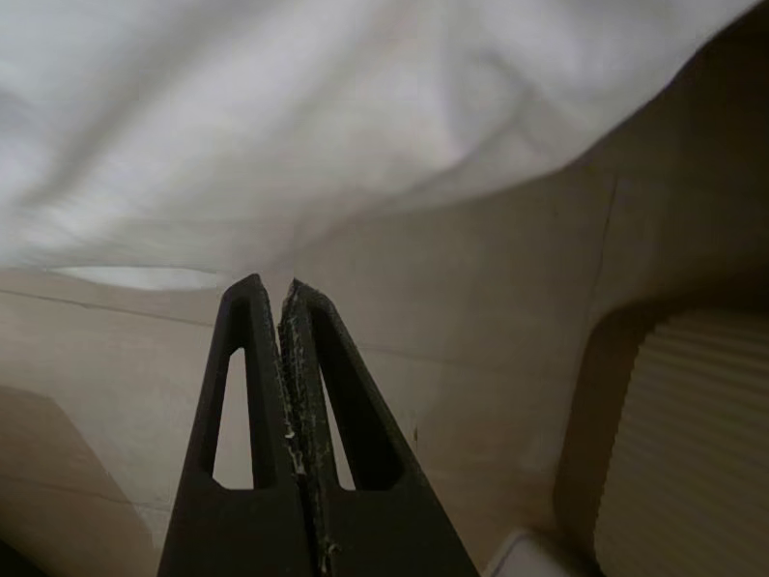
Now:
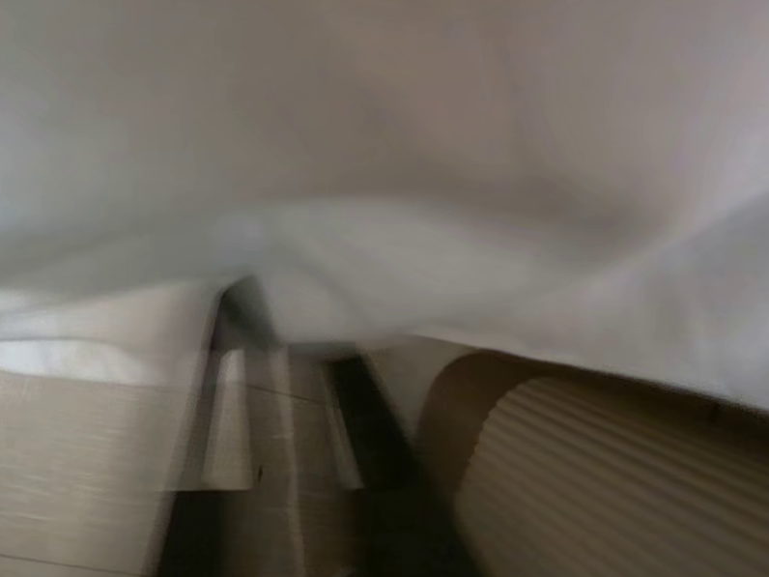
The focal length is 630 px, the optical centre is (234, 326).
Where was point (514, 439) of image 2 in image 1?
[661, 371]
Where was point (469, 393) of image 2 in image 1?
[621, 340]
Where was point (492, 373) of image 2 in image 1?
[646, 318]
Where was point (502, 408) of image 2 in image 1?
[651, 345]
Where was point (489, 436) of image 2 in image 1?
[639, 374]
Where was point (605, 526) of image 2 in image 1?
[750, 433]
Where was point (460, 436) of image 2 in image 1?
[614, 382]
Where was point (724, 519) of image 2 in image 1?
out of view
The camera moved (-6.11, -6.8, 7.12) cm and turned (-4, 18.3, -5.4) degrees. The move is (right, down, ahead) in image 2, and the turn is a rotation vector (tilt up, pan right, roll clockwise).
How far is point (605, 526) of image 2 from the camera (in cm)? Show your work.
Match in image 1: (750, 433)
Lens distortion: too large to triangulate
Depth by eye ≈ 40.0 cm
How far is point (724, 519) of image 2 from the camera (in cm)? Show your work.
Match in image 1: out of view, so can't triangulate
Depth by eye ≈ 33.9 cm
